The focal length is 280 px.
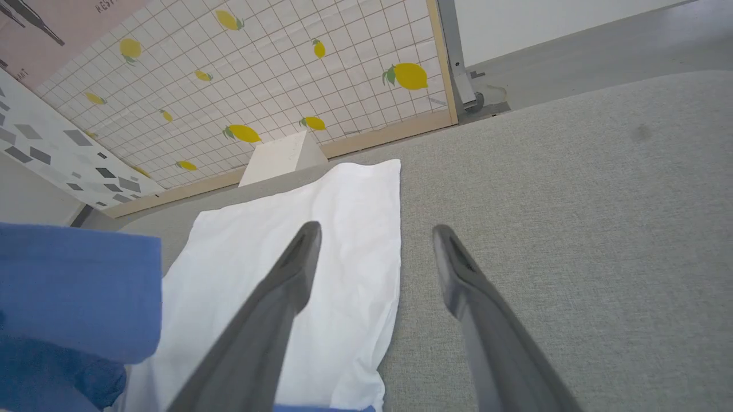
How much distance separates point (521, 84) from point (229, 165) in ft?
3.55

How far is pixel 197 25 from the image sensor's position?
27.90 inches

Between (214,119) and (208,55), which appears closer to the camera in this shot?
(208,55)

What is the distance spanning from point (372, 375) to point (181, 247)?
0.37 metres

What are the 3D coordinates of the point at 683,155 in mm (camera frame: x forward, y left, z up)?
(223, -262, 41)

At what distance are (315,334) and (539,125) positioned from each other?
0.32 m

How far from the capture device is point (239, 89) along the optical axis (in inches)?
33.49

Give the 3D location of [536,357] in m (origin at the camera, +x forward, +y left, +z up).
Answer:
(0.058, -0.035, -0.032)

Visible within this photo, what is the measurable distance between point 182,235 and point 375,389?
405mm

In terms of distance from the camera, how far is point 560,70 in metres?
0.84

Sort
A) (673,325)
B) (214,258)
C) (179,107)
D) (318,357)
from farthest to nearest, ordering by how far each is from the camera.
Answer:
(179,107), (214,258), (318,357), (673,325)

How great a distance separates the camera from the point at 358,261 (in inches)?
10.73

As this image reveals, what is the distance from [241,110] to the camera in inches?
35.86

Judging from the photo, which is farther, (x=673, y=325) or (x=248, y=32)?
(x=248, y=32)

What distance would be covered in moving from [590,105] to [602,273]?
0.21m

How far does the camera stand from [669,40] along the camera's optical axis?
751mm

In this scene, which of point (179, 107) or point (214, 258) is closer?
point (214, 258)

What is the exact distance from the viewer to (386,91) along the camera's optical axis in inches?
32.36

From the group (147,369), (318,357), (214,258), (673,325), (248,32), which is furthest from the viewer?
(248,32)

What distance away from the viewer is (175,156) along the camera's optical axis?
1.10 metres

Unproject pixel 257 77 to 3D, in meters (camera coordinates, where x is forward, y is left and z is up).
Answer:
(0.817, 0.319, 0.373)

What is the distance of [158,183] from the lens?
1246mm

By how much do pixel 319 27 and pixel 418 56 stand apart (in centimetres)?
26.4
